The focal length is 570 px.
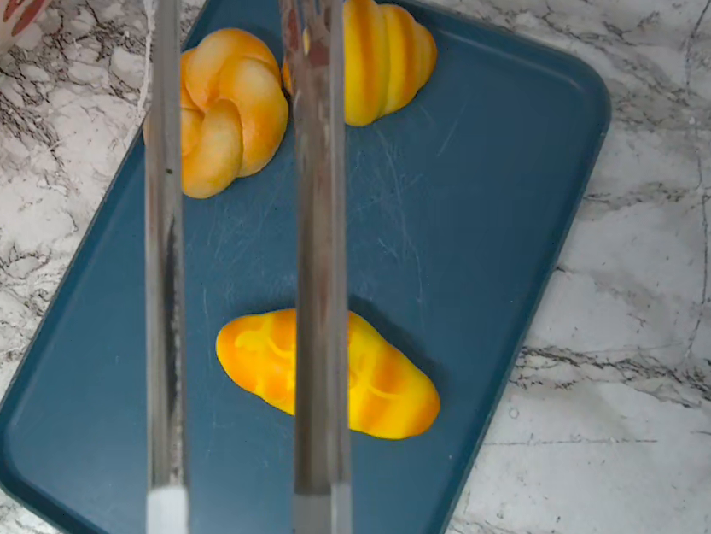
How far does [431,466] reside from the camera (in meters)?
0.34

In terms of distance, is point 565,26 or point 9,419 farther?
point 565,26

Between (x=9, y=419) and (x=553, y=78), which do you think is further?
(x=553, y=78)

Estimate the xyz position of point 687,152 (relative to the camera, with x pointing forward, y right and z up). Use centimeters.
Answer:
(39.8, 19.4, 6.2)

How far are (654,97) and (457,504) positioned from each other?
26.4 centimetres

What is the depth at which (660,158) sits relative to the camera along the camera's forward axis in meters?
0.40

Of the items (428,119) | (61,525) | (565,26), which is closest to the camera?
(61,525)

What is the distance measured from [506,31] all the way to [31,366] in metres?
0.38

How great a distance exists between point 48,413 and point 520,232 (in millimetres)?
315

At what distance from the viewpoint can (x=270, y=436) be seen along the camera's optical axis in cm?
33.7

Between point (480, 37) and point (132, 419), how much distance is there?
1.052 feet

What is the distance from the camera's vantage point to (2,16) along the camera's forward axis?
337 millimetres

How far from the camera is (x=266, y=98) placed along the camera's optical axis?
358mm

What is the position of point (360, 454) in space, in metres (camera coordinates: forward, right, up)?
(0.338, 0.001, -0.103)

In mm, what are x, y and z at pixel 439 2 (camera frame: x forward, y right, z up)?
(422, 51, 166)

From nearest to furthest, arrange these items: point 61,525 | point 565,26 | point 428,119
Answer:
point 61,525 → point 428,119 → point 565,26

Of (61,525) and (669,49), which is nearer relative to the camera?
(61,525)

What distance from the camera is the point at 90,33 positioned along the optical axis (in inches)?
16.20

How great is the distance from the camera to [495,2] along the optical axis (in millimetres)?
423

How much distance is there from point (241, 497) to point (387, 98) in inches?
9.58

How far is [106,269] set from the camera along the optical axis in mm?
361

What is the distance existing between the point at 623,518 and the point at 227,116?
0.31 metres

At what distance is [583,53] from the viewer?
414 millimetres
